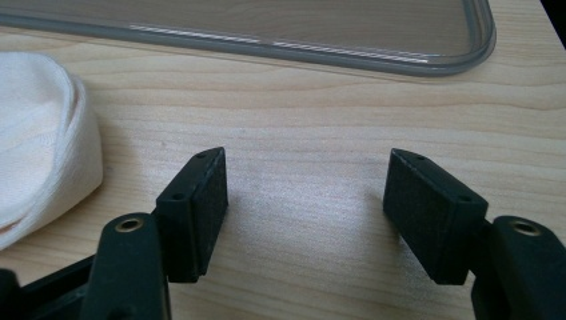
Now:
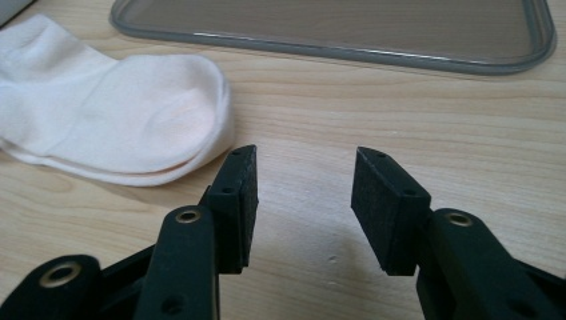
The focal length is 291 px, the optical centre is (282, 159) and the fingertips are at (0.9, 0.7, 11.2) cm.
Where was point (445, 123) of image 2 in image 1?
[379, 139]
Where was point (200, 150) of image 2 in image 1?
[35, 202]
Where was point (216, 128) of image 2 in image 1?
[59, 166]
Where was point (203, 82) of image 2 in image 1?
[57, 94]
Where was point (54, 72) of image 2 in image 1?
out of view
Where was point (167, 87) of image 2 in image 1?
[9, 100]
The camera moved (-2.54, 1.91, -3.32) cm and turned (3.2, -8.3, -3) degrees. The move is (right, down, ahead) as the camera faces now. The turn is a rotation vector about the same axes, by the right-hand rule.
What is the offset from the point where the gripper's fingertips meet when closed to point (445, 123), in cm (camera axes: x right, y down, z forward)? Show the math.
Same point in image 1: (379, 139)
Lens distortion: small
With the camera's turn undone = (379, 139) rotated by (-3.2, 8.3, 3) degrees = (429, 161)
Disparity in y = 161 - 123 = 38 px
Pixels from centre = 161 - 159 = 2 px
Depth = (focal length * move down - pixels from centre * move ahead) / disparity = (291 * 1.91 - 2 * (-3.32)) / 38 = (555.81 - (-6.64)) / 38 = 562.45 / 38 = 14.8 cm
Right of the camera = (x - centre x) * depth / focal length = (445 - 282) * 14.8 / 291 = 8.3 cm
Down from the camera = (y - centre y) * depth / focal length = (123 - 159) * 14.8 / 291 = -1.8 cm
From the fingertips = (right, down, depth) - fingertips = (8.3, -1.8, 14.8) - (0.9, 0.7, 11.2) = (7.4, -2.5, 3.6) cm
Between the fingers? no
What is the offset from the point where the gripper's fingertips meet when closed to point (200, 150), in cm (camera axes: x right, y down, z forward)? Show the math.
Same point in image 1: (35, 202)
Lens distortion: small
With the camera's turn undone = (35, 202) rotated by (-3.2, 8.3, 3) degrees = (96, 203)
Disparity in x = 96 - 200 = -104 px
Pixels from centre = 96 - 282 = -186 px
Depth = (focal length * move right - pixels from centre * move ahead) / disparity = (291 * (-2.54) - (-186) * (-3.32)) / (-104) = (-739.14 - 617.52) / (-104) = -1356.66 / (-104) = 13.0 cm
Right of the camera = (x - centre x) * depth / focal length = (200 - 282) * 13.0 / 291 = -3.7 cm
Down from the camera = (y - centre y) * depth / focal length = (150 - 159) * 13.0 / 291 = -0.4 cm
From the fingertips = (right, down, depth) - fingertips = (-3.7, -0.4, 13.0) - (0.9, 0.7, 11.2) = (-4.6, -1.1, 1.8) cm
Between the fingers? no
